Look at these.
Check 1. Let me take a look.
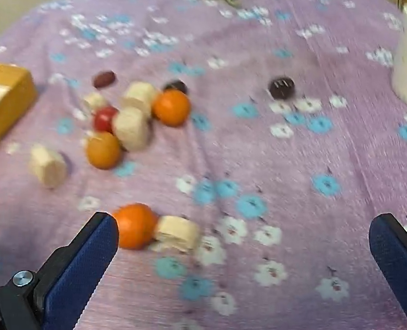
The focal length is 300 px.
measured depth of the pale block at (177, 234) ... 7 in.
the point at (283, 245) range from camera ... 8 in.
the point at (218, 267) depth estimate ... 8 in.
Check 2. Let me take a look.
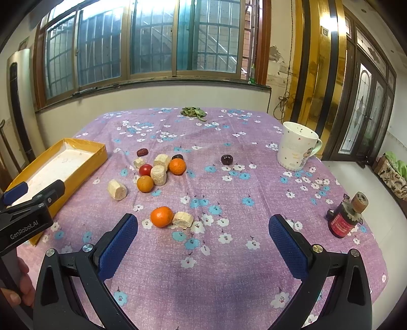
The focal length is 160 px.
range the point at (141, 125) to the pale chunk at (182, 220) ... 18 in.
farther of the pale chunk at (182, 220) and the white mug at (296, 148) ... The white mug.
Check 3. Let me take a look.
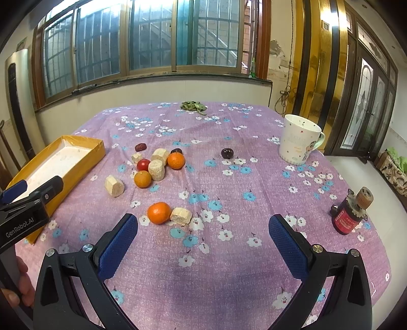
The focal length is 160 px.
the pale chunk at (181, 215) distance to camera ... 8 in.
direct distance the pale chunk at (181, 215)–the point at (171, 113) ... 19 in.
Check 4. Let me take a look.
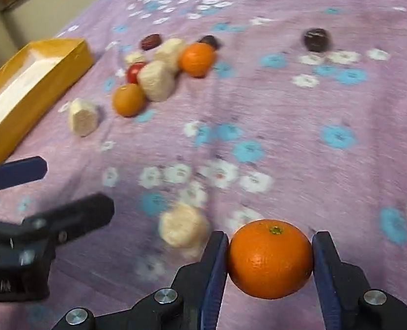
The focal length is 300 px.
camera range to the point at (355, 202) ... 6 in.
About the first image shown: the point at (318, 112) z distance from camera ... 11 in.
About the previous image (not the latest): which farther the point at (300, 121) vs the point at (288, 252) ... The point at (300, 121).
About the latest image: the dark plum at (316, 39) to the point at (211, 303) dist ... 10 in.
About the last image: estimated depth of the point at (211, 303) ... 3 in.
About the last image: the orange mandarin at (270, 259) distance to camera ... 4 in.
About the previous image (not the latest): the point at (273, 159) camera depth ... 14 in.
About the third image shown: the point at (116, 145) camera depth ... 15 in.
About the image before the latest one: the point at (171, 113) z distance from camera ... 23 in.
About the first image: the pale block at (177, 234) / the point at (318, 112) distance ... 8 in.
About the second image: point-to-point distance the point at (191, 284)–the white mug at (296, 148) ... 13 in.
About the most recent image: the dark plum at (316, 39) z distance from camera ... 10 in.
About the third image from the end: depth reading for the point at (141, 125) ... 22 in.
